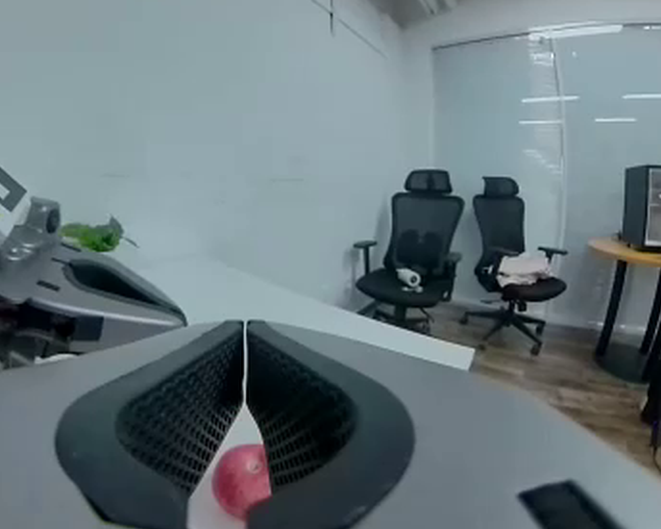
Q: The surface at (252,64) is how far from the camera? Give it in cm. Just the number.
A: 102
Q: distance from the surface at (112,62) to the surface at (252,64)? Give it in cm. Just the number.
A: 62
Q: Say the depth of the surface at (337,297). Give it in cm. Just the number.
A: 203
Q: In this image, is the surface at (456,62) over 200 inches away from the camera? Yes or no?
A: no
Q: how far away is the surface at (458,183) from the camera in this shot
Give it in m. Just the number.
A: 2.54
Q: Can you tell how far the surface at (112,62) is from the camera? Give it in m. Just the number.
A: 0.58
